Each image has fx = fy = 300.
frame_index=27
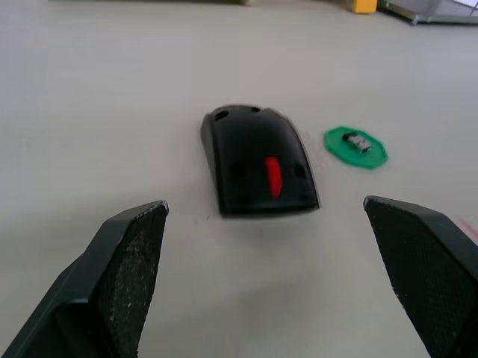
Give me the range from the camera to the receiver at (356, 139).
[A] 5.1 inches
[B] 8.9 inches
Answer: B
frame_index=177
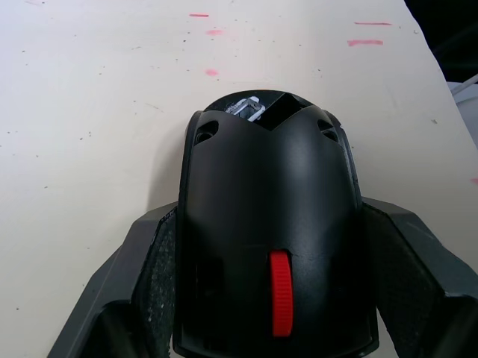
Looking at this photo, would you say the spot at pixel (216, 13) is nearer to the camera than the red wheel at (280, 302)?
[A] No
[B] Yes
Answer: A
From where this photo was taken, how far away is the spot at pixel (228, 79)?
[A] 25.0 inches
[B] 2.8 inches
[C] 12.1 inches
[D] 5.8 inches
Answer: D
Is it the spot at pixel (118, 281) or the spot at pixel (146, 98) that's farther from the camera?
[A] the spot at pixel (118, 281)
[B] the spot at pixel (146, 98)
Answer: B
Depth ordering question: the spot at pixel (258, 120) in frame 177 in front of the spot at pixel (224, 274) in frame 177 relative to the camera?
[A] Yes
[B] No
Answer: B
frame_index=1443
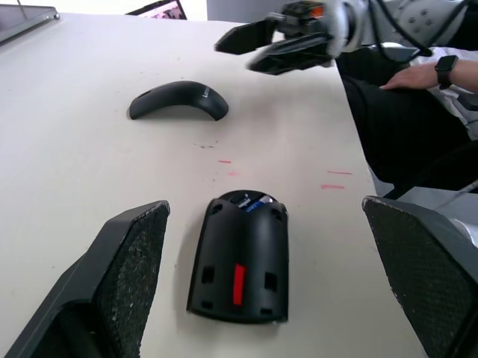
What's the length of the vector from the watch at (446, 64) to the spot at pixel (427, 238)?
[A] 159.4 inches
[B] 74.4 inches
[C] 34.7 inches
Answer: C
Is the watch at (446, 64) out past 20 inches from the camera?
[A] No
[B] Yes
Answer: B
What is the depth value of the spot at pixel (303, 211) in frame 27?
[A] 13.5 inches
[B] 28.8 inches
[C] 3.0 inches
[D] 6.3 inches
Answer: D
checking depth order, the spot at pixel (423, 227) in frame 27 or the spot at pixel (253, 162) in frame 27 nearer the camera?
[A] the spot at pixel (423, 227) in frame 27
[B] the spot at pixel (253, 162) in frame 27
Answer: A
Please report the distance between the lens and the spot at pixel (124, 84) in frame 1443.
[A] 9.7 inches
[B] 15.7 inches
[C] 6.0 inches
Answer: B
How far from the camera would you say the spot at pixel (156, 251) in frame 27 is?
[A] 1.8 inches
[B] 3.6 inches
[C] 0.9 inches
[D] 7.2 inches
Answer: B
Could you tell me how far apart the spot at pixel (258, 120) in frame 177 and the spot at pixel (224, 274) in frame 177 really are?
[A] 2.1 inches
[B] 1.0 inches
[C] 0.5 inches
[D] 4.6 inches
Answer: A
